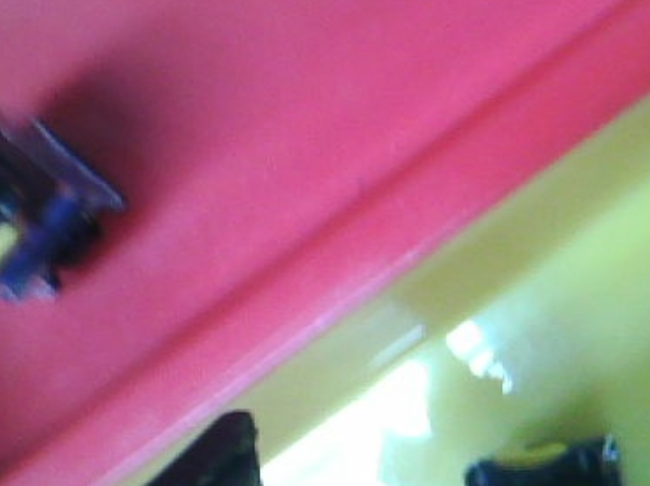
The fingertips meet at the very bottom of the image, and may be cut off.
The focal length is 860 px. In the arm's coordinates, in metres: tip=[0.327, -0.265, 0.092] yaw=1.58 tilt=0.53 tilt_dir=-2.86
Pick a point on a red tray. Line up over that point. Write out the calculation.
Red tray: at (317, 42)
Where the gripper would land: (530, 428)
Error right in the picture: about -0.048 m
Error up in the picture: about 0.091 m
Picture right, in the arm's axes = (cos(yaw), sin(yaw)) = (cos(1.58), sin(1.58)) = (-0.009, 1.000)
Picture up, in the arm's axes = (-sin(yaw), cos(yaw)) = (-1.000, -0.009)
Move = error right * picture right + error up * picture up = -0.048 * (-0.009, 1.000) + 0.091 * (-1.000, -0.009) = (-0.091, -0.049) m
Target = tip + move = (0.327, -0.265) + (-0.091, -0.049) = (0.236, -0.314) m
Length of the move = sqrt((-0.091)^2 + (-0.049)^2) = 0.103 m
Lined up before the move (within 0.02 m)? 0.103 >= 0.02, so no
